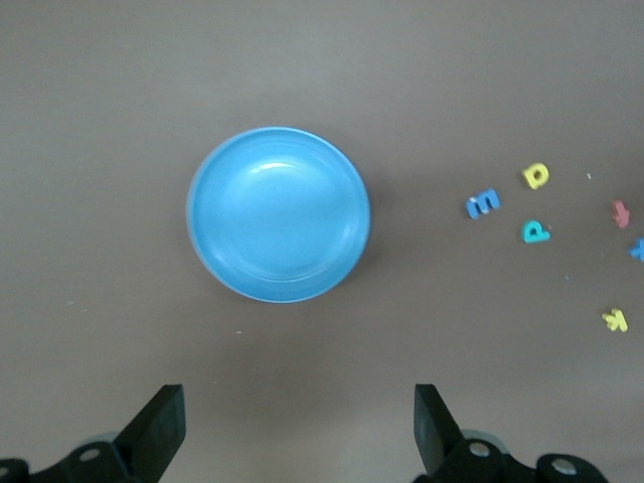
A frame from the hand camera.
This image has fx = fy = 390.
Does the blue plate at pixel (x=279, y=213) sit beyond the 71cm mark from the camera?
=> no
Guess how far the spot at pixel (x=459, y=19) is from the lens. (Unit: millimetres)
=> 407mm
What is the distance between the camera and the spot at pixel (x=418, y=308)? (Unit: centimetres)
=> 49.7cm
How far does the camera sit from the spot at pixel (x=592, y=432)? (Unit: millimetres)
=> 567mm
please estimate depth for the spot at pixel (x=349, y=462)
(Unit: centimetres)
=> 55.9cm
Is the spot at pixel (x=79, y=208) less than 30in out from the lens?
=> yes
